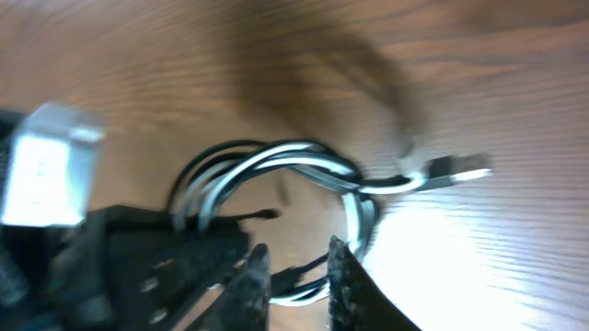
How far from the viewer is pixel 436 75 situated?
208 mm

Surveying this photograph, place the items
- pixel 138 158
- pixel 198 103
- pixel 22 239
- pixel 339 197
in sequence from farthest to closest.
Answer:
pixel 138 158, pixel 198 103, pixel 339 197, pixel 22 239

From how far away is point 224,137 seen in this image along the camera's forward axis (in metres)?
0.33

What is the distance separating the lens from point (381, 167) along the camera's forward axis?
24.2 centimetres

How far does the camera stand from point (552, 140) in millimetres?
181

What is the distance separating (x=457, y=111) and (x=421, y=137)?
29 mm

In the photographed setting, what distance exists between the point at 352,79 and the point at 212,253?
6.58 inches

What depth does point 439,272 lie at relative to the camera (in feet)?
0.76

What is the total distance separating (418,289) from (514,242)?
0.266 ft

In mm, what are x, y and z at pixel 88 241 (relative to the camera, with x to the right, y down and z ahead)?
(-95, 36, 138)

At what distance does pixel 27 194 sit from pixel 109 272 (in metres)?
0.04

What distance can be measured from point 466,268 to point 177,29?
36.7 cm

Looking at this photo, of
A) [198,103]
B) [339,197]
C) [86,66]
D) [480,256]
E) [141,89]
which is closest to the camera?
[480,256]

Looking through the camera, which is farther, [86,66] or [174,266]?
[86,66]

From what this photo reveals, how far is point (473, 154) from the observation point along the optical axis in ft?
0.67

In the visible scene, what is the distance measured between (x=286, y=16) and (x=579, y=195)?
246 millimetres

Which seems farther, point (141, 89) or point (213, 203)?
point (141, 89)

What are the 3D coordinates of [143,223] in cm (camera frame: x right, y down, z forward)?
(-8.2, 3.3, 16.4)

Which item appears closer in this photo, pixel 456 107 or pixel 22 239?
pixel 22 239

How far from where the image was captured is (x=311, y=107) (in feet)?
0.87

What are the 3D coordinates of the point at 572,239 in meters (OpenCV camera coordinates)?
(0.175, 0.047, 0.185)

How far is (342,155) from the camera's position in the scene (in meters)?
0.26

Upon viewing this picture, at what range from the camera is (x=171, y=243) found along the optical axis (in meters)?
0.15
